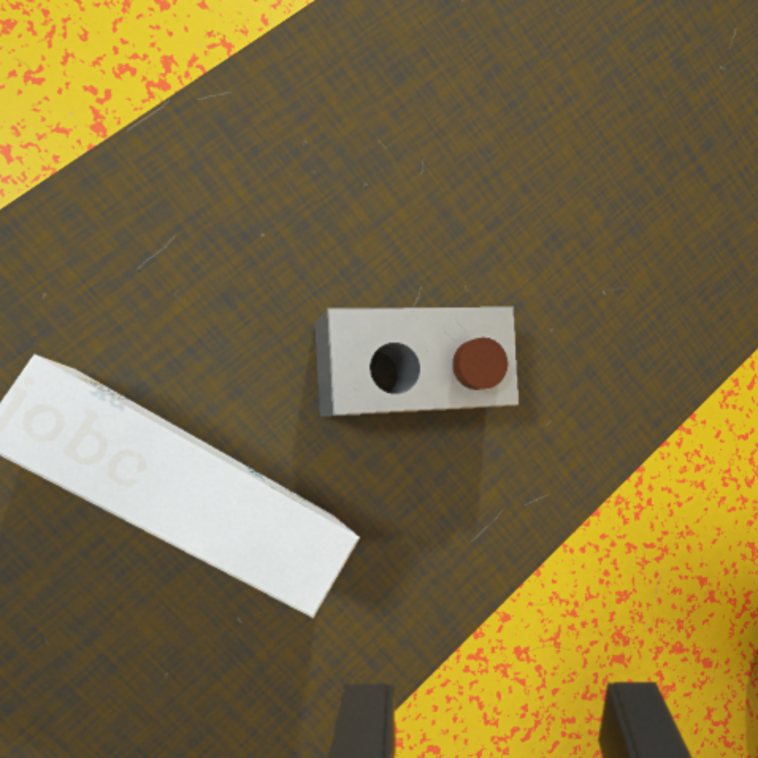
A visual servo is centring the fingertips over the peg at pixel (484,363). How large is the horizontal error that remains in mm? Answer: 77
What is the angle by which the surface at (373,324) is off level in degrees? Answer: 0
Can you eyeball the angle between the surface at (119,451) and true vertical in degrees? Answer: 90
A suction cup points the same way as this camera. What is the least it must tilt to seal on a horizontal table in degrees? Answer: 13
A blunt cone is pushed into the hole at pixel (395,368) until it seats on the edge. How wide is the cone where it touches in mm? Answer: 18
